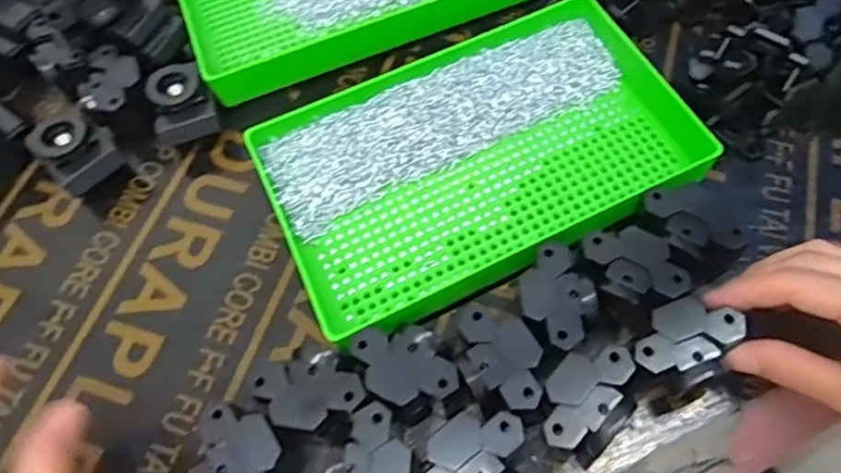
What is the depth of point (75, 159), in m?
0.392
